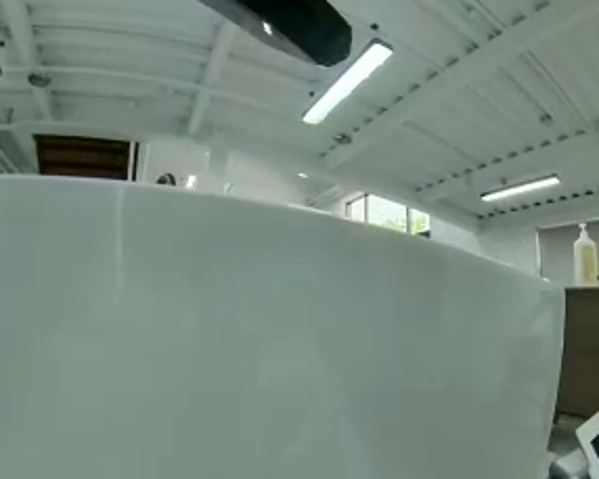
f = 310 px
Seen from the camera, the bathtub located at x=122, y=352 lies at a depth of 0.184 m.
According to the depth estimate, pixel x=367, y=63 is 2.582 m from the camera.
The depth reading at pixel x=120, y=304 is 0.190 m.
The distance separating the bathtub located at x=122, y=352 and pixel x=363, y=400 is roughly 0.209 m.
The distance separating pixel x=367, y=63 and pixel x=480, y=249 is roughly 4.771 m.
